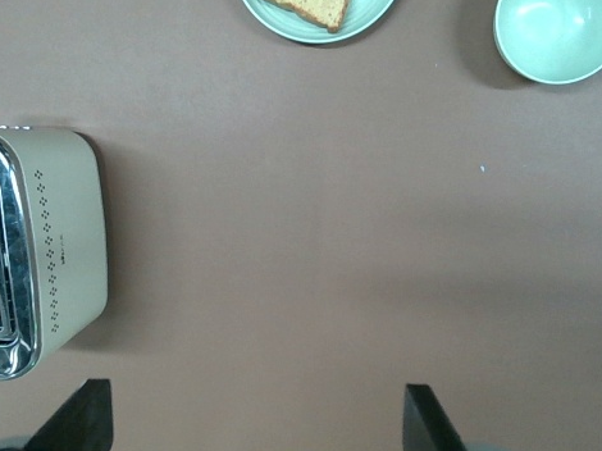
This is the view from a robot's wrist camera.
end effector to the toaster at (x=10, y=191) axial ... 302 millimetres
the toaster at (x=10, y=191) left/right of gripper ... left
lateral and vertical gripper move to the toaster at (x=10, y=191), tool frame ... left: 250 millimetres, up: 66 millimetres
